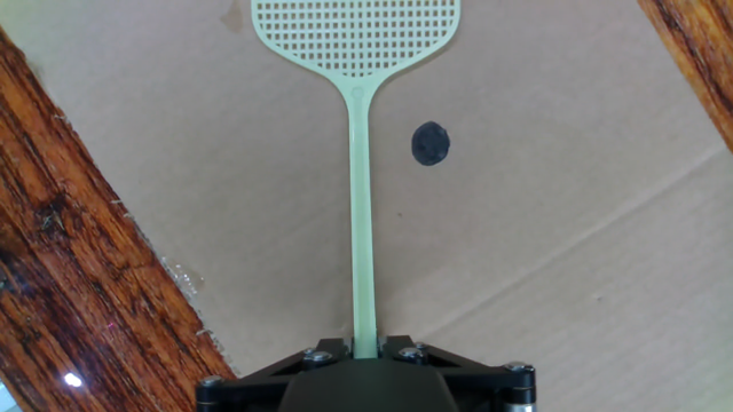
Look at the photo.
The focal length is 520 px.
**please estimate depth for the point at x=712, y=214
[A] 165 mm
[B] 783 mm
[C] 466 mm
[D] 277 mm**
D

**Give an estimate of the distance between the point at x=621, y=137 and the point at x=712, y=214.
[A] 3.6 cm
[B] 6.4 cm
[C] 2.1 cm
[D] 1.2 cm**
B

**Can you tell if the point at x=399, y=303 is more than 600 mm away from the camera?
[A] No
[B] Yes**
A

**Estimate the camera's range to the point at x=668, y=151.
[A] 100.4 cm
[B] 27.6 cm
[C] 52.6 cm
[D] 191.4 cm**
B

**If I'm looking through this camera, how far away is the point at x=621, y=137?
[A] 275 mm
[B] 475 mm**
A

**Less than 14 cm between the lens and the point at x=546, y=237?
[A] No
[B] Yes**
A

